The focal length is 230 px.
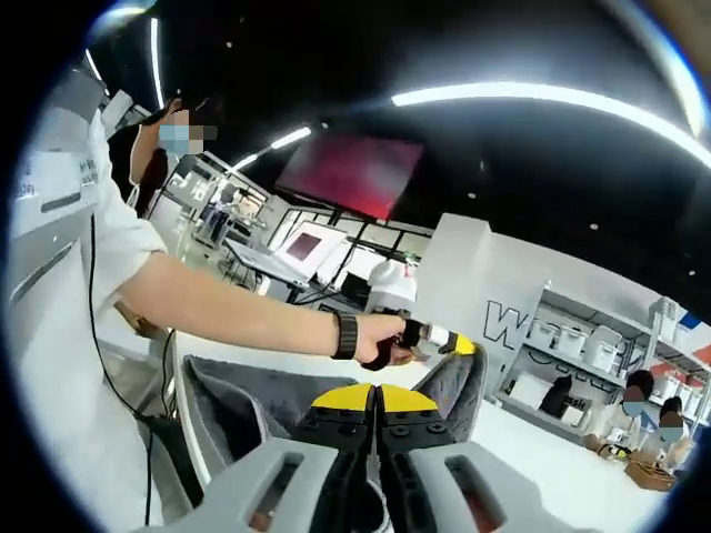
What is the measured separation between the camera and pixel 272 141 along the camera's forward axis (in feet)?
12.165

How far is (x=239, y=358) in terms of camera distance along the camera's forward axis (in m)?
0.330

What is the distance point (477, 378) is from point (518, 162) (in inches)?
97.55

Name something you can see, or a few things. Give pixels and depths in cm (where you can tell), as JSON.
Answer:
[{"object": "grey towel", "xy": [251, 402], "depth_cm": 17.9}, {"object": "white table", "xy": [534, 455]}]

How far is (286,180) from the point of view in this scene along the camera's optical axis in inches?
37.12

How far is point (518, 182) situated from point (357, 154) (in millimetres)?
2196

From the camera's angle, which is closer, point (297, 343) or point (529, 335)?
point (297, 343)

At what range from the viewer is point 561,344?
151.0cm

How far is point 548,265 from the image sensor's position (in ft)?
7.666

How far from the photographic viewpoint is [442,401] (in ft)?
0.937

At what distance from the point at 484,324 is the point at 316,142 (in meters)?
2.623

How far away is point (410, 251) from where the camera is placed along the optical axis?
4.228 meters

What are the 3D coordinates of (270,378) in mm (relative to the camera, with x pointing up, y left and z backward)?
(-152, 150, -310)

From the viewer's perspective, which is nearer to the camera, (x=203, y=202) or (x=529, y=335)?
(x=529, y=335)

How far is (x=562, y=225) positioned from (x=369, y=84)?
275.4cm

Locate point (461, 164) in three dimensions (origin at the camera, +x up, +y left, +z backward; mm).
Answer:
(1341, -1091, -2400)

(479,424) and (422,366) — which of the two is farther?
(422,366)

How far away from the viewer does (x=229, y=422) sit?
0.177 metres
